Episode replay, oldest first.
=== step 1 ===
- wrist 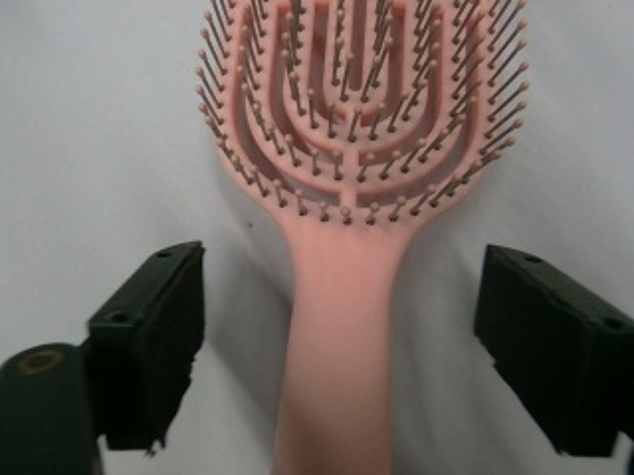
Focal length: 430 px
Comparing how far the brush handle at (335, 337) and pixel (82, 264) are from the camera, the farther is pixel (82, 264).
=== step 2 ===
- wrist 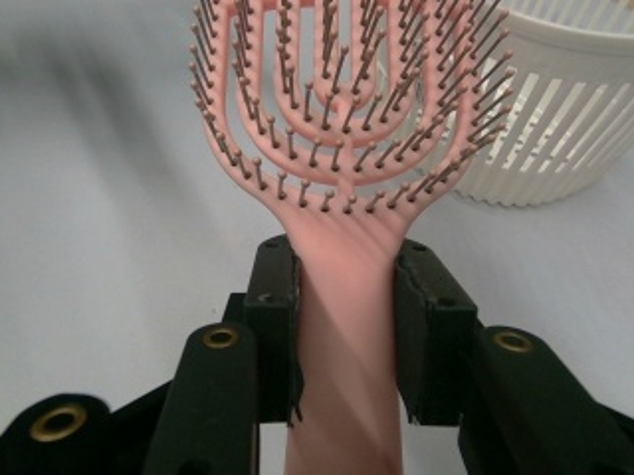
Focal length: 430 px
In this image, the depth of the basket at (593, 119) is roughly 0.172 m.
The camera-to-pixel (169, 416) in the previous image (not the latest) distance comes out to 0.071 m.
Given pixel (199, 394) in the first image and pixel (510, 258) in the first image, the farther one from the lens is pixel (199, 394) in the first image.
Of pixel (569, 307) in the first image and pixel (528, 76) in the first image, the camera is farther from pixel (528, 76) in the first image.
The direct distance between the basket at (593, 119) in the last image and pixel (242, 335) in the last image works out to 0.171 m.
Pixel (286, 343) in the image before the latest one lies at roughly 0.109 m from the camera.
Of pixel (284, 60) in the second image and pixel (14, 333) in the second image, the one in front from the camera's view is pixel (284, 60) in the second image.
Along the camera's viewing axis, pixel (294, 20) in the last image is 0.082 m out.
